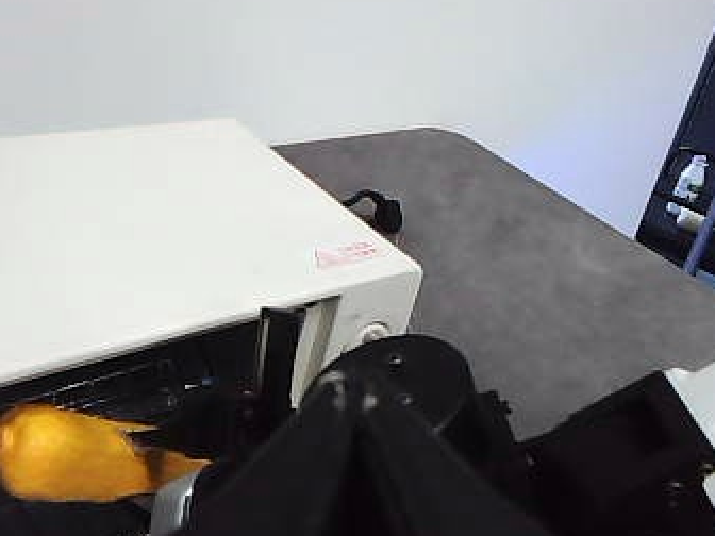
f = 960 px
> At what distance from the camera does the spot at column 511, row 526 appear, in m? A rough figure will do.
0.09
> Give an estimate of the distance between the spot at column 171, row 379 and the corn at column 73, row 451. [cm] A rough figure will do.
19
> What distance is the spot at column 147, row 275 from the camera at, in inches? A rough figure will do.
19
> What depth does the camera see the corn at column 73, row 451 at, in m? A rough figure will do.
0.42
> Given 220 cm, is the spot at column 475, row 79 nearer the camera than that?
Yes
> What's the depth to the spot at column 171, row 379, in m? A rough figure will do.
0.61
